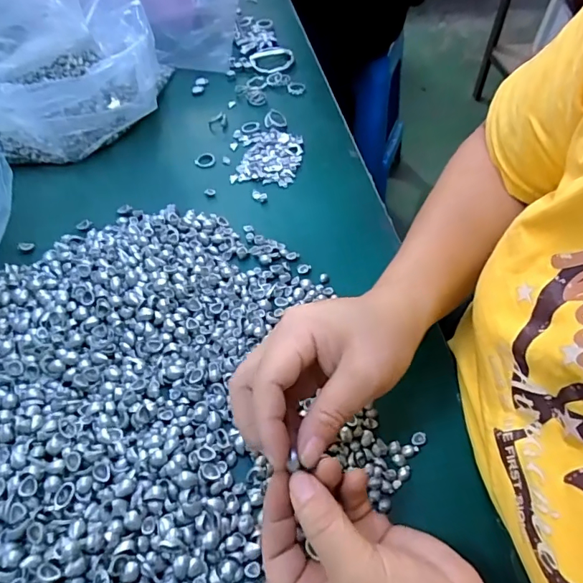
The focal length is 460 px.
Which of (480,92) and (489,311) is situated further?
(480,92)

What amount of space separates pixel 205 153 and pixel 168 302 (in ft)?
0.70

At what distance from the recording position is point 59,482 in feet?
0.96

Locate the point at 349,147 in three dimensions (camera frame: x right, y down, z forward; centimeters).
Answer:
(6.5, -16.2, 51.0)

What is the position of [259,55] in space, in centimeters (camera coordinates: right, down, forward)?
(-4.4, -32.3, 61.7)

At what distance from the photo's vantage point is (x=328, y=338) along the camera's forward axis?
0.806ft

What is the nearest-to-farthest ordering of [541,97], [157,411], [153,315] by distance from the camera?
1. [541,97]
2. [157,411]
3. [153,315]

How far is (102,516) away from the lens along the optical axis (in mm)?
280

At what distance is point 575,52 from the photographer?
232mm

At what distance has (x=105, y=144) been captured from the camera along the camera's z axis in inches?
20.19

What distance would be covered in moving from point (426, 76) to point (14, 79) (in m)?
1.71

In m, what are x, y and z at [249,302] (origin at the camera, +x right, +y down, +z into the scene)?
(-0.035, 0.009, 0.384)

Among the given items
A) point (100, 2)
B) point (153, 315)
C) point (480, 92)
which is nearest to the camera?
point (153, 315)

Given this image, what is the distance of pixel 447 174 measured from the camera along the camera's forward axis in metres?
0.35

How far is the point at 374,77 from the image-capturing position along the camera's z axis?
1.11 m

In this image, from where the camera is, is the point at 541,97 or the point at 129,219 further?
the point at 129,219

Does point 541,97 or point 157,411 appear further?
point 157,411

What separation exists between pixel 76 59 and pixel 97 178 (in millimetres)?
167

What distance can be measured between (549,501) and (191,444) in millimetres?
208

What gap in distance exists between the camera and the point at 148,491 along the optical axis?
0.939 feet

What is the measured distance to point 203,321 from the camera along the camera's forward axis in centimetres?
37.0

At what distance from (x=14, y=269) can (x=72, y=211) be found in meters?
0.09

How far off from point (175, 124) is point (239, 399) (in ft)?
1.30
